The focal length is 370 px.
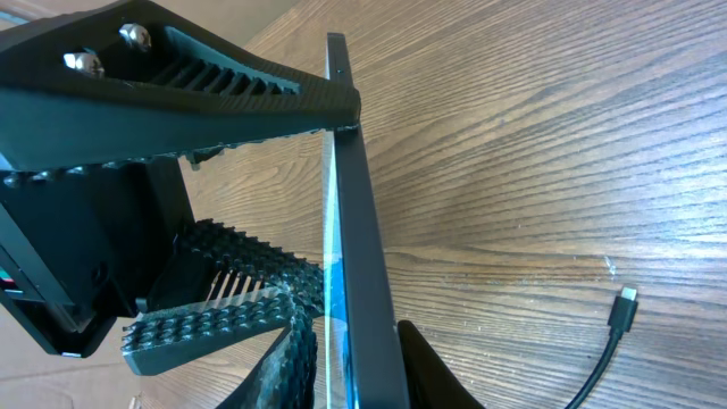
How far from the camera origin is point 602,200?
25.0 centimetres

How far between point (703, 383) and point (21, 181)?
31.5 centimetres

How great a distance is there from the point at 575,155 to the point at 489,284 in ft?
0.39

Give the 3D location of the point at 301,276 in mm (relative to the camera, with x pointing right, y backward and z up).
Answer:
(-24, -153, -31)

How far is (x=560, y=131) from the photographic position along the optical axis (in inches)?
10.83

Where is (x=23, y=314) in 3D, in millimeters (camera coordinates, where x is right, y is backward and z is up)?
(-103, -112, -34)

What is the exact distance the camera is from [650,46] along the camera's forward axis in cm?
24.3

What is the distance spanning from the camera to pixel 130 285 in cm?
13.6

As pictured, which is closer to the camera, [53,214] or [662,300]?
[53,214]

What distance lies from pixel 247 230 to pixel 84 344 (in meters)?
0.44

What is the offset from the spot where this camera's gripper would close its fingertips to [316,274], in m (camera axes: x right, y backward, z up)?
(-0.018, -0.061, 0.005)

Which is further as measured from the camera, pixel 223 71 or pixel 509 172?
pixel 509 172

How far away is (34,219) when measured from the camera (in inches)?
3.59

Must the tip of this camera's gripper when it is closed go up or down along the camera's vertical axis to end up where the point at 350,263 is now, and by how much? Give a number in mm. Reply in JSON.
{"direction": "up", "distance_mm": 25}

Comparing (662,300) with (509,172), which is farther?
(509,172)

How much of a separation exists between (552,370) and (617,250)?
9.5 cm

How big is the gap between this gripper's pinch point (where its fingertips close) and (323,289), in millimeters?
57

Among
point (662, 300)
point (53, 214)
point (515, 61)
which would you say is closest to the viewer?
point (53, 214)

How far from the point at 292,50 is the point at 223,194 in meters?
0.27

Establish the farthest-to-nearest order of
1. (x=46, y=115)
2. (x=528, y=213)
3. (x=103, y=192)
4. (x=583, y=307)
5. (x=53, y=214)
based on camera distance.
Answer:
(x=528, y=213), (x=583, y=307), (x=103, y=192), (x=53, y=214), (x=46, y=115)

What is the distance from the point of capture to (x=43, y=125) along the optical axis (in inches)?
2.86

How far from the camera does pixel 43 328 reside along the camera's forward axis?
120 millimetres

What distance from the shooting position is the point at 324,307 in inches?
5.60

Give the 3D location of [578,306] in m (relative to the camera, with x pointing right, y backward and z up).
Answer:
(0.150, -0.252, -0.071)

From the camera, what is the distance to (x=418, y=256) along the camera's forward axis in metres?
0.35

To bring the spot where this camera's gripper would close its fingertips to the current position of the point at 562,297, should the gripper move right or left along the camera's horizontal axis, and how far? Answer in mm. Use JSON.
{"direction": "right", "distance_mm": 143}

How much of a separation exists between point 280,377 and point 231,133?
0.05 meters
